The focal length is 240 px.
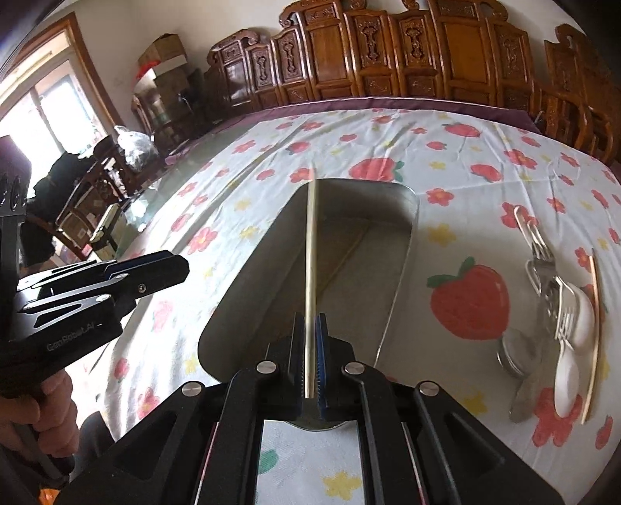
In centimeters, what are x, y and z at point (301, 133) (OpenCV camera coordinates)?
(-1.7, -29.2, 48.8)

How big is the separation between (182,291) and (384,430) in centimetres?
28.8

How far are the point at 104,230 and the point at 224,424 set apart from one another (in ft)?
1.895

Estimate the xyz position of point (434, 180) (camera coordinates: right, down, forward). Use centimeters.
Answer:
(16.7, -10.9, 27.3)

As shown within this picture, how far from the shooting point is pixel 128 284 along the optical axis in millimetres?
97

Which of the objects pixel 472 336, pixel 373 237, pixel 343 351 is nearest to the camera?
pixel 343 351

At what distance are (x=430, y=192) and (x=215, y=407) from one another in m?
0.299

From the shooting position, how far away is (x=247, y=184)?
396 mm

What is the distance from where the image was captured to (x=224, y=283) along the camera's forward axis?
10.26 inches

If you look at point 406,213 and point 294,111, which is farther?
point 294,111

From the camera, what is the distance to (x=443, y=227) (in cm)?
22.3

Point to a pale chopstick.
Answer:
(311, 249)

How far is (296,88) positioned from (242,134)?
2.567ft

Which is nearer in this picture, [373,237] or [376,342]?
[376,342]

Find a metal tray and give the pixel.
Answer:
[404, 249]

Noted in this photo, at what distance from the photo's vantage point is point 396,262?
21.4 centimetres

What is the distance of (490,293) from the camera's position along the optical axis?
165mm

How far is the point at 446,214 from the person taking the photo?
0.763 ft

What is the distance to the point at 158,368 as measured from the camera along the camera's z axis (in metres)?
0.208
